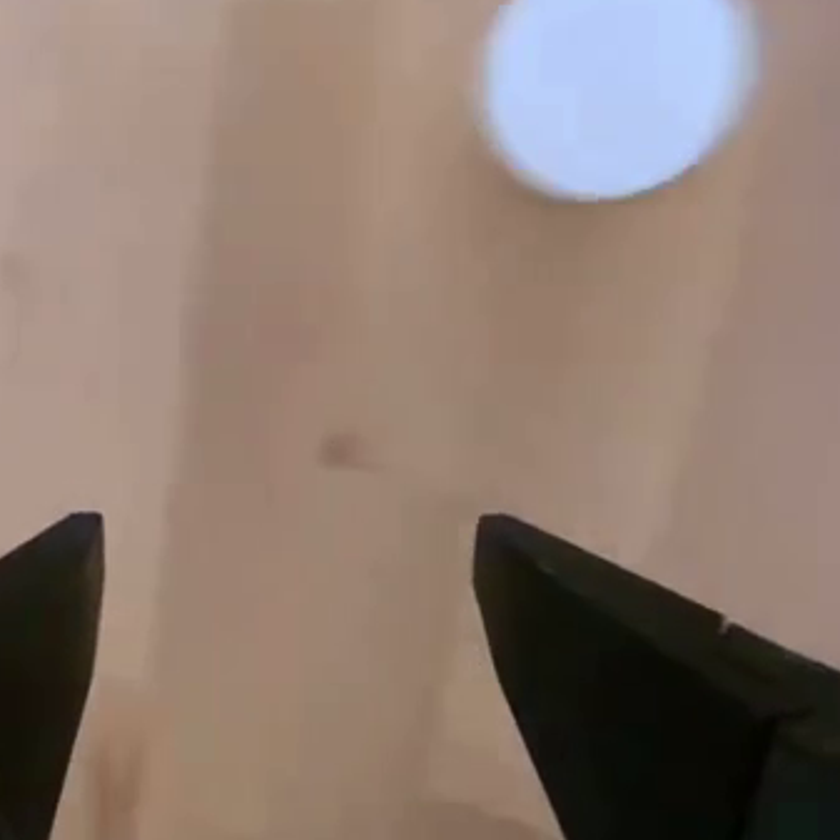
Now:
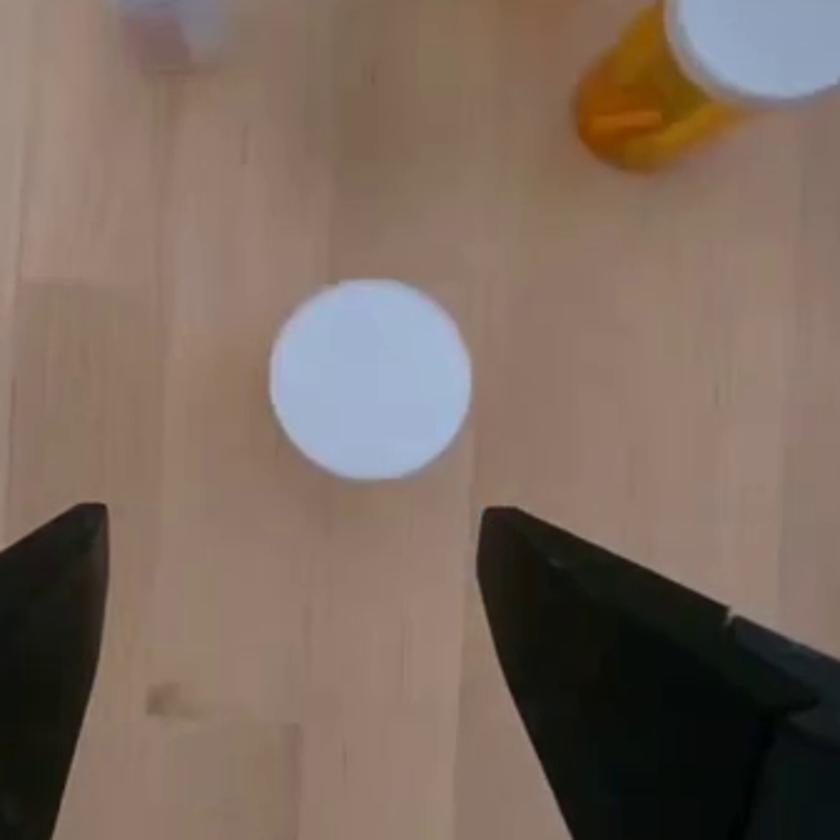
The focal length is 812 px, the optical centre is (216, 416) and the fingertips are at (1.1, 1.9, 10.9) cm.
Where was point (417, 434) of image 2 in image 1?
[657, 150]
